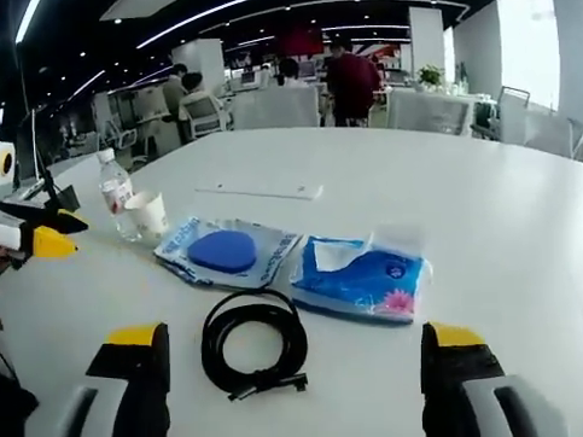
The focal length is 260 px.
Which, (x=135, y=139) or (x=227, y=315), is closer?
(x=227, y=315)

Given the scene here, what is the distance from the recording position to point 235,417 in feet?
0.55

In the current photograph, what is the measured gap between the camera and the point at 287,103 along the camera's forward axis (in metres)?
1.24

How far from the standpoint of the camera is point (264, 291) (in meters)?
0.29

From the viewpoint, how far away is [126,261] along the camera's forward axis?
372 millimetres

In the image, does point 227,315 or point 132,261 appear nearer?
point 227,315

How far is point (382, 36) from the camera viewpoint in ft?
14.12

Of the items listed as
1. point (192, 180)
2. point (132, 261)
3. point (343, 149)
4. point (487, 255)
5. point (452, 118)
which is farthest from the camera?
point (452, 118)

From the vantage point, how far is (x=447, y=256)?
0.30 metres

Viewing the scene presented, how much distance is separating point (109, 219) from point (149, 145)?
4250 millimetres

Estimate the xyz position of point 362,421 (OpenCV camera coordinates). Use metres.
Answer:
(0.059, 0.167, 0.154)

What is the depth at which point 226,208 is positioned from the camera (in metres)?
0.49

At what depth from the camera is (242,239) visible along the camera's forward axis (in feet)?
1.23

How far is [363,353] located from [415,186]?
38.2 cm

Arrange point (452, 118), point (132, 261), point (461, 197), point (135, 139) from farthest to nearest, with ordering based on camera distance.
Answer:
1. point (135, 139)
2. point (452, 118)
3. point (461, 197)
4. point (132, 261)

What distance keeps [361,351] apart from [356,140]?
727 mm

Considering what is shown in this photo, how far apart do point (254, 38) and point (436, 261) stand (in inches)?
234.48

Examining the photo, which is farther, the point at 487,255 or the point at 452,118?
the point at 452,118

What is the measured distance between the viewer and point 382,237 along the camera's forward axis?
254 millimetres

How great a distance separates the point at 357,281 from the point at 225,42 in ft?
20.33

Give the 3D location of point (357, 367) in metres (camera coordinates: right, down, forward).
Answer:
(0.061, 0.137, 0.201)

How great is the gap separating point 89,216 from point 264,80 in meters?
3.44

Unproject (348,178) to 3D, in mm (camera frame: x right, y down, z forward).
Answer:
(125, -89, 548)
